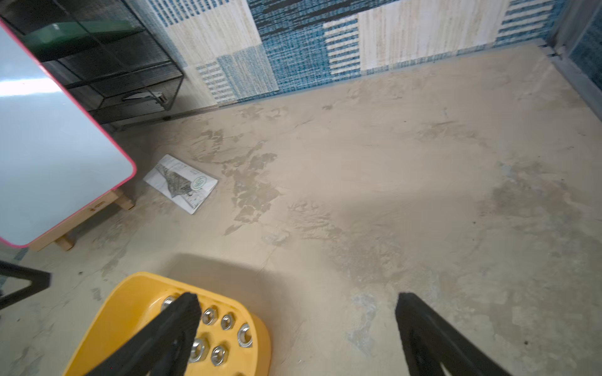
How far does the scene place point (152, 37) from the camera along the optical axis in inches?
19.43

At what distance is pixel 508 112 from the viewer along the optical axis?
0.33m

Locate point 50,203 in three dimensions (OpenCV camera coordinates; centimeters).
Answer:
(-50.1, 3.3, 42.7)

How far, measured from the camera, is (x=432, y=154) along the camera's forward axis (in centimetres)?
32.8

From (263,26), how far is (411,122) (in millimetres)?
364

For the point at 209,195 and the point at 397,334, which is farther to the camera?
the point at 209,195

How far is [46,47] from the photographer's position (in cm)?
39.3

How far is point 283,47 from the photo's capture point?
1.601 ft

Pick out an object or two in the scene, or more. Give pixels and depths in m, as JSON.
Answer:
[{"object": "printed white paper card", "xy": [180, 183], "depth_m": 0.467}]

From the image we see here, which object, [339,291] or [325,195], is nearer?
[339,291]

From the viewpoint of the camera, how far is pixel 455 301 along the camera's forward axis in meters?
0.23

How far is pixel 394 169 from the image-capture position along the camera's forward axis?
335 mm

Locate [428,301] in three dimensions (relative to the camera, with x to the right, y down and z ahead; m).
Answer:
(0.148, 0.121, 0.238)

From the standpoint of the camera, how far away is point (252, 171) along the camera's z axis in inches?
16.80

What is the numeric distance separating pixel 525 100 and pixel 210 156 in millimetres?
587

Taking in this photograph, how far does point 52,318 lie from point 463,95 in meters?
0.84

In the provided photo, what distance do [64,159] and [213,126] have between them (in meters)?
0.29

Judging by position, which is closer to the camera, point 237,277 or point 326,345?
point 326,345
